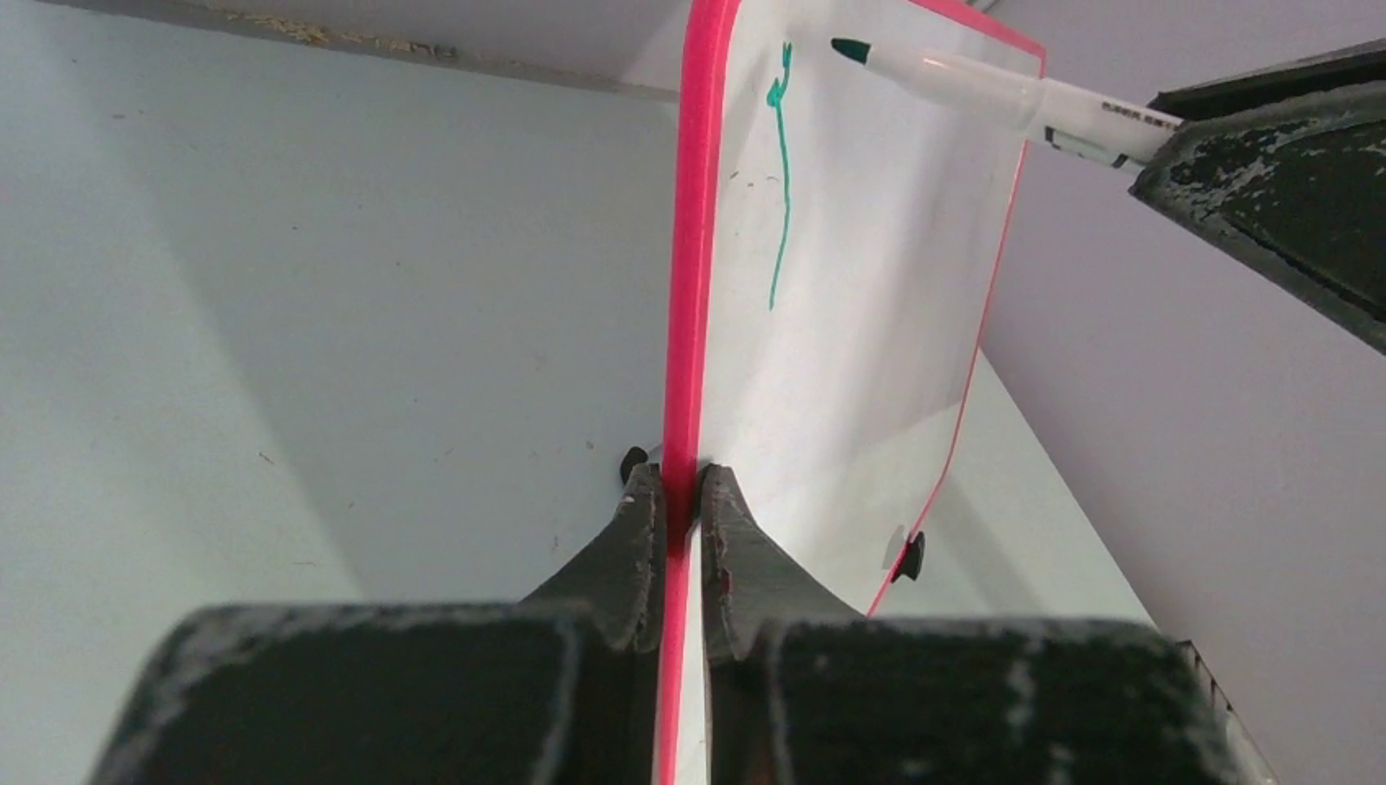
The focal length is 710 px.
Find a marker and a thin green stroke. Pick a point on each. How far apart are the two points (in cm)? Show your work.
Marker: pixel (965, 82), depth ≈ 12.7 cm
Thin green stroke: pixel (775, 97), depth ≈ 13.6 cm
Gap in the image plane ≈ 3.4 cm
Depth gap = 13.6 - 12.7 = 0.9 cm
Straight-line distance = √(gap in the image plane² + depth gap²) = √(3.4² + 0.9²) = 3.5 cm
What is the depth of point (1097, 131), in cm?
11.9
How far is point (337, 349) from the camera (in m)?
0.294
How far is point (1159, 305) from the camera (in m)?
0.715
